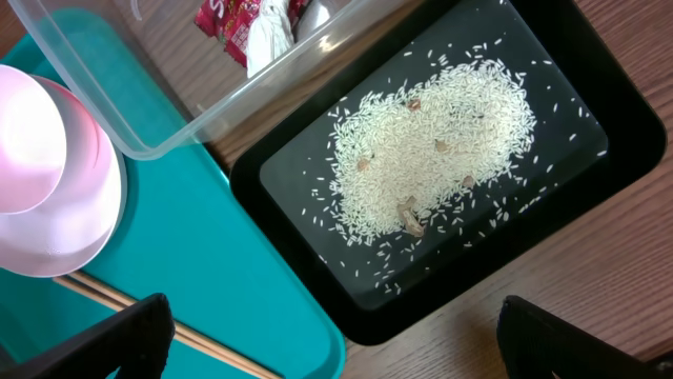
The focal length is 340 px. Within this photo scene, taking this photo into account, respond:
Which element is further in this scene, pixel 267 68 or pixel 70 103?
pixel 70 103

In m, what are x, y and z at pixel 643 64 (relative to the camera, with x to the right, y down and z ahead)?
(0.239, -0.095, 0.261)

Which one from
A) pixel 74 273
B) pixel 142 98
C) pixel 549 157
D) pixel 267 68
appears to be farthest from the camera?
pixel 74 273

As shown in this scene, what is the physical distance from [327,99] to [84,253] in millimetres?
274

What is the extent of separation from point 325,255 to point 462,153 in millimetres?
147

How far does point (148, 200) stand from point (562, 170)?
36.7 centimetres

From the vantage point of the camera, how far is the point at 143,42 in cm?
30.3

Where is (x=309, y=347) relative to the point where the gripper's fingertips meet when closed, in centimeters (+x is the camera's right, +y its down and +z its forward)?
(-2.3, 11.8, 23.0)

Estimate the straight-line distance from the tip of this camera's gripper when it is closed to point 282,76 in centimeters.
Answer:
18.7

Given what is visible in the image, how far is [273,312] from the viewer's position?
32.3cm

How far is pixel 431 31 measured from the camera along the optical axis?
0.895ft

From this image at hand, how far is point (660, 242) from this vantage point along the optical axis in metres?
0.278

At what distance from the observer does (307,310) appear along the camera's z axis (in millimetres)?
319

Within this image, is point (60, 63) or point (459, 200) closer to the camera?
point (60, 63)

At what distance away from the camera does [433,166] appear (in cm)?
28.4

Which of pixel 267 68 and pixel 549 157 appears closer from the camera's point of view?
pixel 267 68

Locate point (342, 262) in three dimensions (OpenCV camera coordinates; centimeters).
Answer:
(0.8, 6.7, 30.9)

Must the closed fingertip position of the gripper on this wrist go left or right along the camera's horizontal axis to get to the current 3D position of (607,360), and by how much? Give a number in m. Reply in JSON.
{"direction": "right", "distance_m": 0.049}

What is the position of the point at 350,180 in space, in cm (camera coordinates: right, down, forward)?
(1.5, -0.6, 29.6)

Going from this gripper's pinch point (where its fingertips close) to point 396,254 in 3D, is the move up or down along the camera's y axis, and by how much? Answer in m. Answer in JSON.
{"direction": "down", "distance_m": 0.024}

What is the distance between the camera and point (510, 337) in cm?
8.8

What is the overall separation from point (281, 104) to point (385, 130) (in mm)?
93

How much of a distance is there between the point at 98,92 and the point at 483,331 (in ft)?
1.172

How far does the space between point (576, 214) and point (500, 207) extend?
5.4 cm

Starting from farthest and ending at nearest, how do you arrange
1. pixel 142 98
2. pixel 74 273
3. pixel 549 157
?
pixel 74 273 > pixel 142 98 > pixel 549 157

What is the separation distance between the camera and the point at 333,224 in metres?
0.304

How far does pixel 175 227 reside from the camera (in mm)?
323
